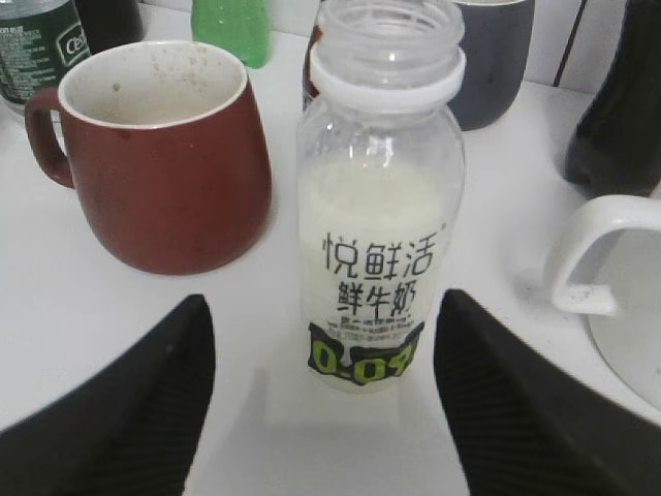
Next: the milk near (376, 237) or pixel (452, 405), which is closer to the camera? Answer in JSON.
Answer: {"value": "pixel (452, 405)"}
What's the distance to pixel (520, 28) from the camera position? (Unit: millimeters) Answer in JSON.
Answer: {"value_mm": 305}
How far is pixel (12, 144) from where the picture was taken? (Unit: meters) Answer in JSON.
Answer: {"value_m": 0.316}
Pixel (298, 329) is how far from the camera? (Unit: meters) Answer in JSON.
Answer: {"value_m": 0.219}
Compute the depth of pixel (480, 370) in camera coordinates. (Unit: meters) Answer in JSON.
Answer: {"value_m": 0.096}
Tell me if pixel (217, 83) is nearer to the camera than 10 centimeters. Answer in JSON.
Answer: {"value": false}
